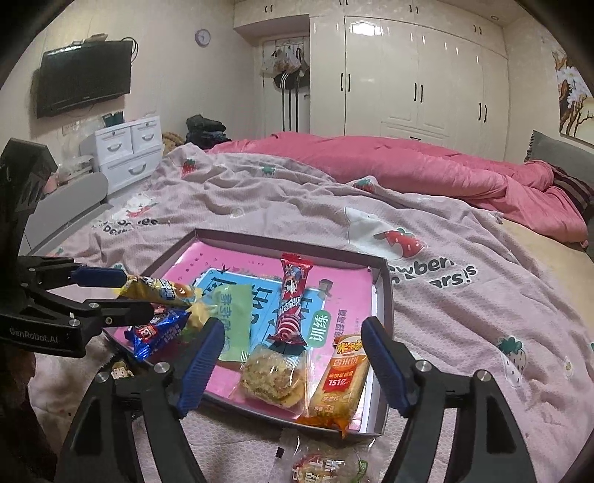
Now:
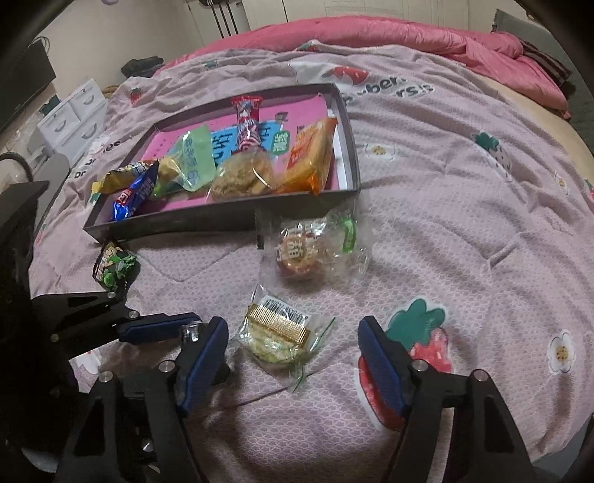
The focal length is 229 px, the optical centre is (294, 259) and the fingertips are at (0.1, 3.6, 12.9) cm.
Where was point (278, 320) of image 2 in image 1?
out of view
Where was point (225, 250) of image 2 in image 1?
[242, 437]
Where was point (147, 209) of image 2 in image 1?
[169, 352]
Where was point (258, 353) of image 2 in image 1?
out of view
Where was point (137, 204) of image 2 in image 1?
[160, 346]
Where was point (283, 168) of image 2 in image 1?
[317, 377]
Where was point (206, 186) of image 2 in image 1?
[237, 363]
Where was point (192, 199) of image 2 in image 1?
[218, 366]
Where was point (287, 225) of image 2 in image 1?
[308, 445]
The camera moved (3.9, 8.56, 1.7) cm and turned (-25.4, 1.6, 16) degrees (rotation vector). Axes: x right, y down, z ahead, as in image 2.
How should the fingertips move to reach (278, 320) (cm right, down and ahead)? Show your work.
Match in image 1: out of view, so can't triangulate
Estimated depth ≈ 11.8 cm
Right of the camera = (x - centre x) · depth / focal length = (278 - 294) · 11.8 / 229 = -0.8 cm
Down from the camera = (y - centre y) · depth / focal length = (320 - 259) · 11.8 / 229 = 3.1 cm
From the fingertips = (right, down, depth) - fingertips = (-0.8, 3.1, 11.8) - (0.1, 3.6, 12.9) = (-0.9, -0.5, -1.1) cm
If I closed now, would that point be between the fingertips? yes
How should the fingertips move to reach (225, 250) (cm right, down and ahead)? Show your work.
Match in image 1: (242, 437)
Lens distortion: too large to triangulate
Estimated depth ≈ 17.4 cm
Right of the camera ≈ -5.4 cm
Down from the camera ≈ -0.7 cm
From the fingertips = (right, down, depth) - fingertips = (-5.4, -0.7, 17.4) - (0.1, 3.6, 12.9) = (-5.5, -4.3, 4.5) cm
If I closed now, would that point be between the fingertips? no
